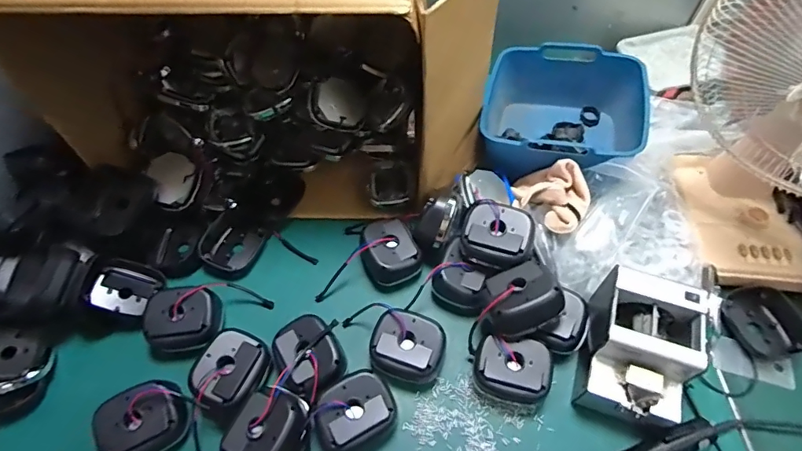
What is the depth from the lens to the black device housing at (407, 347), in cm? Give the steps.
Edges: (371, 336), (443, 358)
Physical span across the view ≈ 12.1 cm
Apparent span = √((443 - 371)² + (358 - 336)²) = 75 px
Focal length ≈ 450 px
Distance = focal length × physical span / apparent span = 450 × 12.1 / 75 = 72.6 cm
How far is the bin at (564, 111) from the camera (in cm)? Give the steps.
Edges: (480, 113), (650, 113)
Physical span across the view ≈ 34.7 cm
Apparent span = 650 - 480 = 170 px
Distance = focal length × physical span / apparent span = 450 × 34.7 / 170 = 91.9 cm
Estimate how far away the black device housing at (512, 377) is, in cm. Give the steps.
Edges: (472, 373), (552, 373)
Physical span across the view ≈ 12.4 cm
Apparent span = 552 - 472 = 80 px
Distance = focal length × physical span / apparent span = 450 × 12.4 / 80 = 69.8 cm
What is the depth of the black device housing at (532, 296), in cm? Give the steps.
Edges: (488, 296), (564, 296)
Physical span across the view ≈ 11.6 cm
Apparent span = 564 - 488 = 76 px
Distance = focal length × physical span / apparent span = 450 × 11.6 / 76 = 68.7 cm
